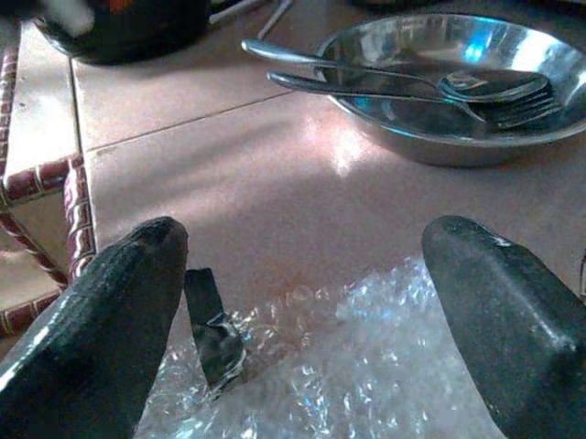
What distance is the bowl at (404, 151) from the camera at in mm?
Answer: Roughly 202 mm.
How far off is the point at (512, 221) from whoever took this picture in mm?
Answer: Roughly 176 mm.
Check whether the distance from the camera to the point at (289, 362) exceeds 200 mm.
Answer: No.
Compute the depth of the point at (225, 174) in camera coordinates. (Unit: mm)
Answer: Roughly 215 mm.
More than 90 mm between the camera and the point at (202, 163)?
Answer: Yes.
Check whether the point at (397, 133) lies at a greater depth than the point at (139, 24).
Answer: No.
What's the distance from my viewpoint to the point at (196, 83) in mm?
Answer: Roughly 296 mm.
